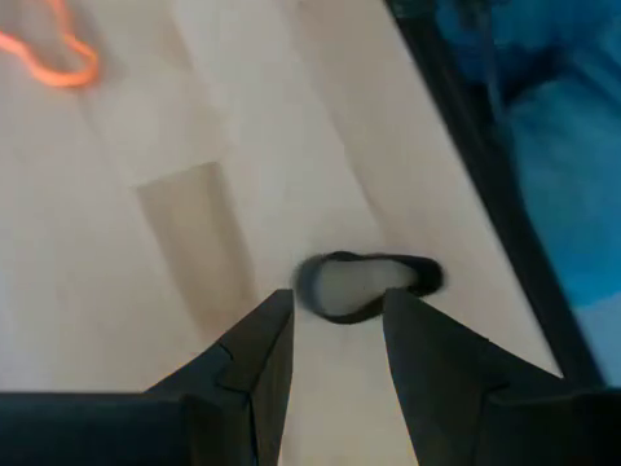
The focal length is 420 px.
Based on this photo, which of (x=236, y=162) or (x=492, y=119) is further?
(x=492, y=119)

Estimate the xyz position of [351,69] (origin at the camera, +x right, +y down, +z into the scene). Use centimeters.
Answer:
(1.7, -7.0, 18.1)

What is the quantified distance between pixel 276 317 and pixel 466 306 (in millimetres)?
119

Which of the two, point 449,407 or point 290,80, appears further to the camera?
point 290,80

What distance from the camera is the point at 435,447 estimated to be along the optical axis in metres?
0.076

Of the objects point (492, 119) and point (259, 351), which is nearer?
point (259, 351)

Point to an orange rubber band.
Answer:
[43,48]

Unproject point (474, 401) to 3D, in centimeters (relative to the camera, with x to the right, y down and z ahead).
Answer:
(2.4, 2.5, 6.2)

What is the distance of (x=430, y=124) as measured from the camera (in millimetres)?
188

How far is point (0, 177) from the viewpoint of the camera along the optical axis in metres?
0.136

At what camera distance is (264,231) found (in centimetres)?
15.8

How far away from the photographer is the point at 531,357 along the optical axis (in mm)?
183

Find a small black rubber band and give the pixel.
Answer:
[370,284]

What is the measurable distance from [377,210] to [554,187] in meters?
0.094

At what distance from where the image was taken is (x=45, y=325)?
0.133m

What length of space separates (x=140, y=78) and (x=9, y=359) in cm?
10.5

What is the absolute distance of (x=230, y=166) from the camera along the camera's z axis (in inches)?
6.26

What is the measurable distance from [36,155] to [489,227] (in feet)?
0.594

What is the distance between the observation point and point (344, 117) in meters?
0.176

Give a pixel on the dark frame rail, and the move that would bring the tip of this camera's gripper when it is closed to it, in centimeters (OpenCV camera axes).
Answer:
(478, 168), offset (6.7, -4.9, 8.0)
